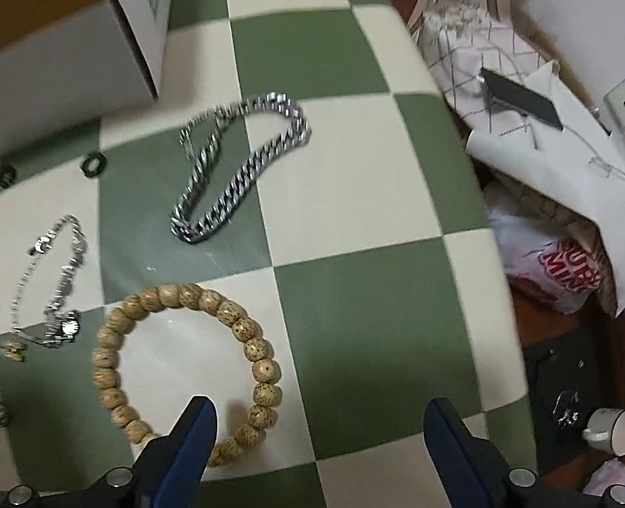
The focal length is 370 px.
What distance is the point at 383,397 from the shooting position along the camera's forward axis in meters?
0.139

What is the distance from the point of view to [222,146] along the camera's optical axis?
16.6 centimetres

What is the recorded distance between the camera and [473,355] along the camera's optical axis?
14.6cm

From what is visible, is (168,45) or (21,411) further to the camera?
(168,45)

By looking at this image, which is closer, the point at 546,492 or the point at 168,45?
the point at 546,492

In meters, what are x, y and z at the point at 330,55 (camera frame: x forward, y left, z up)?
(0.186, -0.009, 0.112)

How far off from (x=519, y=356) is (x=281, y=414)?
0.112m

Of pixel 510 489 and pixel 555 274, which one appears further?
pixel 555 274

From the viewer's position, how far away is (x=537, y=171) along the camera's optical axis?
0.428 meters

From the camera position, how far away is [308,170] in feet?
0.539

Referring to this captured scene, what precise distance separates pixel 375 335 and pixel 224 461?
0.080 metres

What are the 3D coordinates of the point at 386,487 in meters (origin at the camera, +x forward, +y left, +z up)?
(0.129, -0.031, -0.096)

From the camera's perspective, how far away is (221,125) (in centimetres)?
16.9

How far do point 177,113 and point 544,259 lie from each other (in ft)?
1.780

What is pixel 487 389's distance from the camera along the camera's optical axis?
0.467ft

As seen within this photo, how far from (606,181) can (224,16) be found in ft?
1.753

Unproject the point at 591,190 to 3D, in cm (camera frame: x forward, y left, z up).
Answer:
(39.2, -37.5, 10.2)

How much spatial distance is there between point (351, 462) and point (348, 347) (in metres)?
0.048

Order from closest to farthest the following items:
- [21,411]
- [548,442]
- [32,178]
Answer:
[21,411]
[32,178]
[548,442]

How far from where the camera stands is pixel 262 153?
164mm

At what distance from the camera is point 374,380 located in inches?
5.55

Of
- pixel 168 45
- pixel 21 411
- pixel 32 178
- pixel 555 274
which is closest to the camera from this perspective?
pixel 21 411

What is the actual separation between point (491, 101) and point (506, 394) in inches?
20.42
